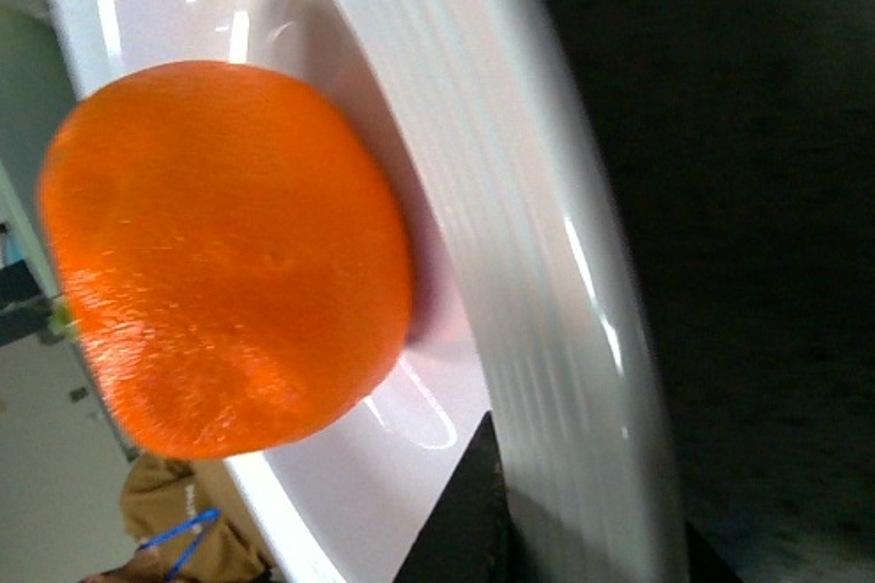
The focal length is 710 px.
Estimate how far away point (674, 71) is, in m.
0.09
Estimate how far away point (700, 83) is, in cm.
9.0
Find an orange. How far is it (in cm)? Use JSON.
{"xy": [225, 223], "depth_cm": 11.3}
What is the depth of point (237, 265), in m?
0.11
